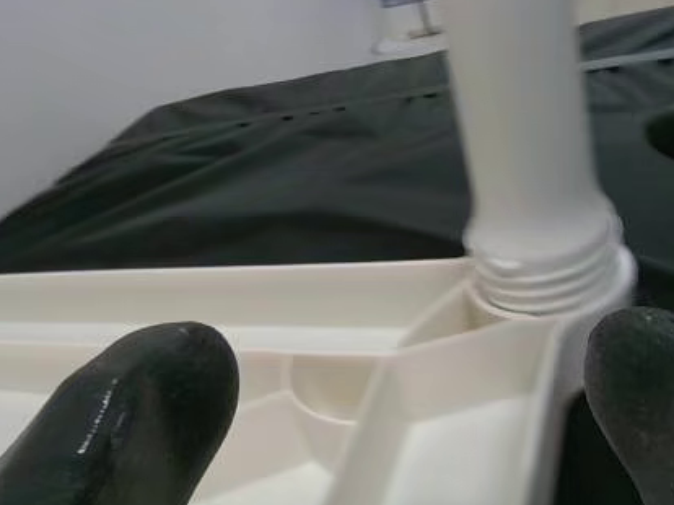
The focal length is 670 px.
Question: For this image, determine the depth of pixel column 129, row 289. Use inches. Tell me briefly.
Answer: The distance from the camera to pixel column 129, row 289 is 12.1 inches.

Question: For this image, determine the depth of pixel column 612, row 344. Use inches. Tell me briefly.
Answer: The distance from the camera to pixel column 612, row 344 is 3.7 inches.

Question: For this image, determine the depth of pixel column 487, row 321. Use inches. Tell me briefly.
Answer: The distance from the camera to pixel column 487, row 321 is 8.2 inches.

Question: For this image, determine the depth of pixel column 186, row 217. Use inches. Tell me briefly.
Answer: The distance from the camera to pixel column 186, row 217 is 17.0 inches.

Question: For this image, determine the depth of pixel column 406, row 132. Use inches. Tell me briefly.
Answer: The distance from the camera to pixel column 406, row 132 is 17.2 inches.

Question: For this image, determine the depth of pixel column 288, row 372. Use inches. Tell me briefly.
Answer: The distance from the camera to pixel column 288, row 372 is 8.7 inches.

